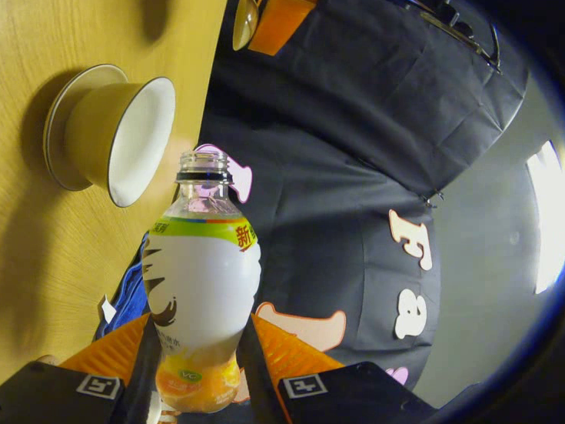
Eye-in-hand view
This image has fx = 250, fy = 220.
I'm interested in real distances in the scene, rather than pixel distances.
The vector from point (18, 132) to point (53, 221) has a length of 0.103 meters.
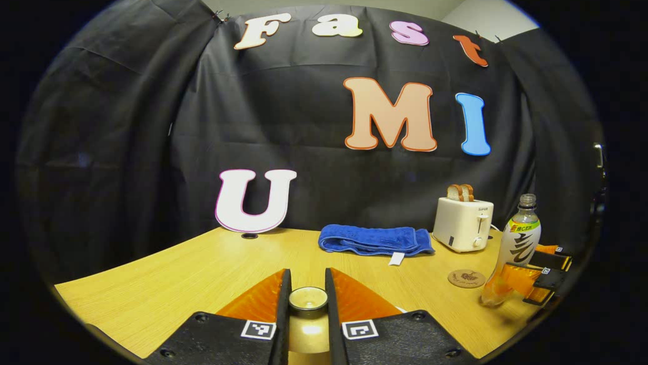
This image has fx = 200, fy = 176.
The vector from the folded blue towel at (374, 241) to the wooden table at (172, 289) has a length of 0.517 meters.
